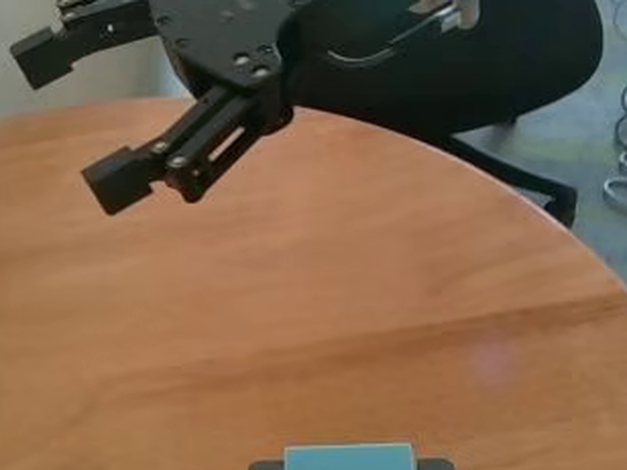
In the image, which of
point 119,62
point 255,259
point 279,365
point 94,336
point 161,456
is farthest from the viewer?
point 119,62

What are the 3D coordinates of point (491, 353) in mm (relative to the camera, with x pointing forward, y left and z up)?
(336, -75, -50)

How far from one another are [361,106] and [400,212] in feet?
2.365

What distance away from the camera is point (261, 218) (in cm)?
41.8

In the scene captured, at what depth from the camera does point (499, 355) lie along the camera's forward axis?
0.335 m

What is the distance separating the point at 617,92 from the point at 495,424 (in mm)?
1586

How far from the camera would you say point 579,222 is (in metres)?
1.463

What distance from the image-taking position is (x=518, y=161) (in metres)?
1.610

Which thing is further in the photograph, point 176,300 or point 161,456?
point 176,300

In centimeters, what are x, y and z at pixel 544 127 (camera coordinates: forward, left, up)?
(168.3, -48.1, 22.3)

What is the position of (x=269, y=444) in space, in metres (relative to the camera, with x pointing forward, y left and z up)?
(0.316, 0.018, -0.084)

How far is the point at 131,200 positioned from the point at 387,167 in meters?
0.197

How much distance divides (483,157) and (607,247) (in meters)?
0.270

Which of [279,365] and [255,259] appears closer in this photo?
[279,365]

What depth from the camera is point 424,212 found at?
40.5cm

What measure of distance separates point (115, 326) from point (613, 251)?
47.17 inches

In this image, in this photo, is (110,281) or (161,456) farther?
(110,281)

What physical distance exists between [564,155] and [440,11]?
4.420ft

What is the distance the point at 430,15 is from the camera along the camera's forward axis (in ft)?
1.102

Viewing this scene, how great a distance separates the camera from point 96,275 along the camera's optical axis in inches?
15.81

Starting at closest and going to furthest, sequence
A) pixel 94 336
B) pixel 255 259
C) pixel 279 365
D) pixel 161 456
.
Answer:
pixel 161 456 < pixel 279 365 < pixel 94 336 < pixel 255 259

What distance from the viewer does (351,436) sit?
1.030 ft

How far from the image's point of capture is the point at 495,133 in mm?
1685
